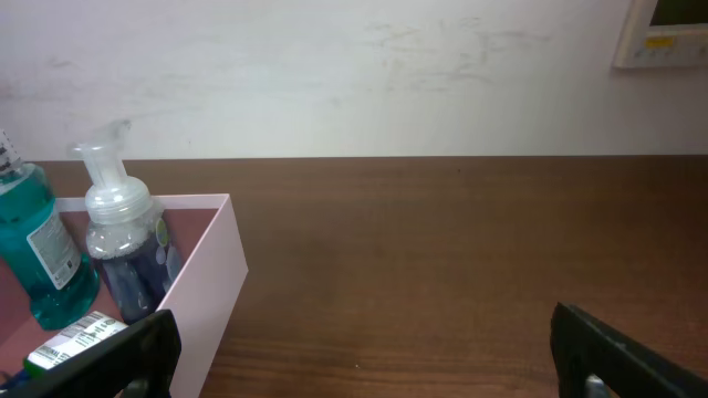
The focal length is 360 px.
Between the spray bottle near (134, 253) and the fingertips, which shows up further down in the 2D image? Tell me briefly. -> In the 2D image, the fingertips appear further down.
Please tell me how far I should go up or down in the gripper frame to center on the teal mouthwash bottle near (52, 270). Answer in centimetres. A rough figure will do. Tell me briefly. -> Move 11 centimetres down.
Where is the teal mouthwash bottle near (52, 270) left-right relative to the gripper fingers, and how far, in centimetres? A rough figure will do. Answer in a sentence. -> Measured left/right from the fingertips, the teal mouthwash bottle near (52, 270) sits 25 centimetres to the left.
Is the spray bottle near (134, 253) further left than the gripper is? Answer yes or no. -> yes
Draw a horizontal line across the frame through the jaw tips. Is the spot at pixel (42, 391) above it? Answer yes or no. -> No.
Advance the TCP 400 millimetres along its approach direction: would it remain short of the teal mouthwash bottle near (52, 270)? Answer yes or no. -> no
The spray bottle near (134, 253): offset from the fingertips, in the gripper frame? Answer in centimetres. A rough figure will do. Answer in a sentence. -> The gripper should go 16 centimetres to the left, 8 centimetres down and 15 centimetres forward.
